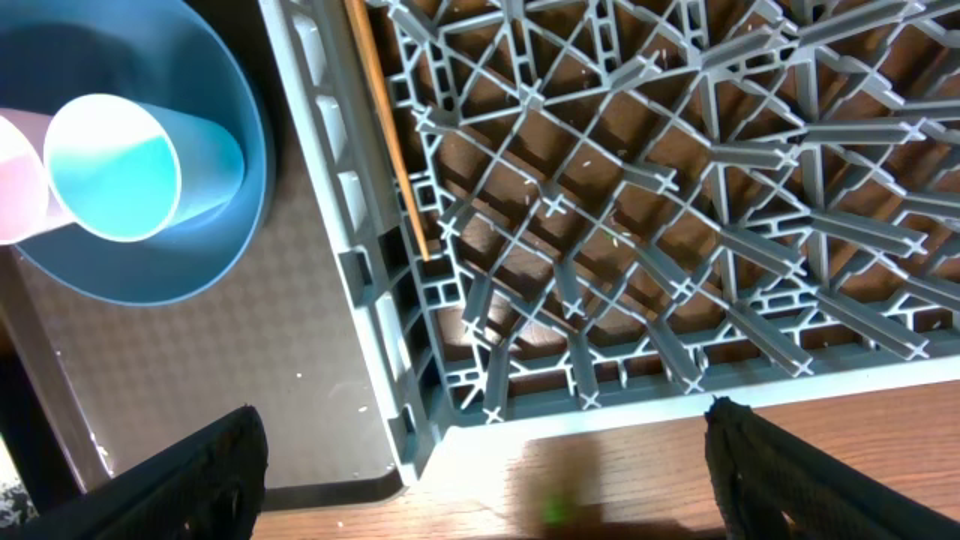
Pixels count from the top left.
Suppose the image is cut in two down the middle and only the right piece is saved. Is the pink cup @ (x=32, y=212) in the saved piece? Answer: no
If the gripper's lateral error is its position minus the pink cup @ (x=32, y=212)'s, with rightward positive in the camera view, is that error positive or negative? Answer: positive
